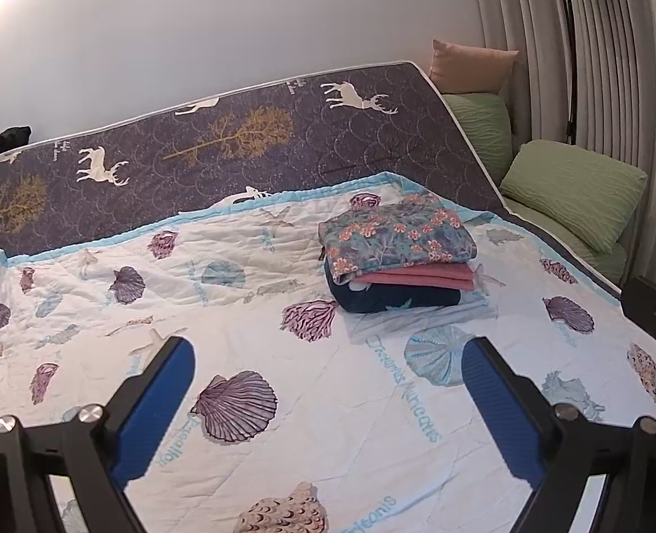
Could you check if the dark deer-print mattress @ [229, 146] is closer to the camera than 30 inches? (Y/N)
N.

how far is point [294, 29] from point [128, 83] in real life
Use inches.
Approximately 27.1 inches.

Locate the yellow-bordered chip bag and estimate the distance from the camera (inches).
Can't see any yellow-bordered chip bag.

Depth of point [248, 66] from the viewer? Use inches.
Approximately 44.0 inches.

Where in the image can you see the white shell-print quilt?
[397, 475]

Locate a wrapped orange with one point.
No wrapped orange visible.

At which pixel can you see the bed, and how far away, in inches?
[341, 453], 12.2 inches

